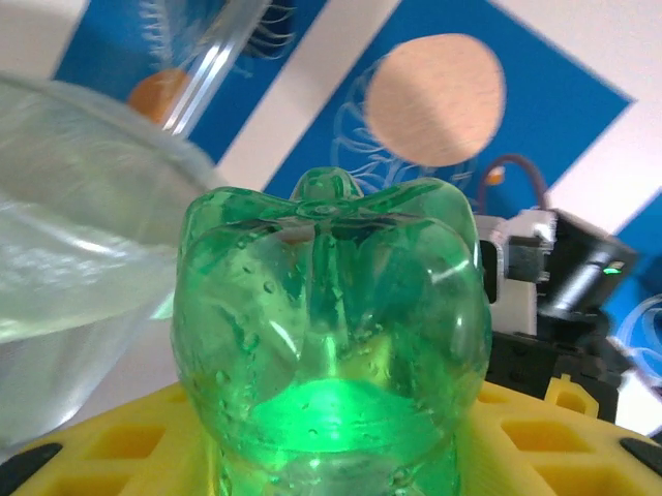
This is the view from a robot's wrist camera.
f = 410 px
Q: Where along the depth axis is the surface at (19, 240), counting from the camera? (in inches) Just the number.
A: 9
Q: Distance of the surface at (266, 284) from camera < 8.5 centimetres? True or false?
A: True
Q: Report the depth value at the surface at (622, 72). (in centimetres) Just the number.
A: 63
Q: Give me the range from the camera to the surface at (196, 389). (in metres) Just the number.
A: 0.07
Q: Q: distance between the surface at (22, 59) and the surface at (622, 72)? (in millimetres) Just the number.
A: 877
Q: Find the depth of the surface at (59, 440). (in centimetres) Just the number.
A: 6
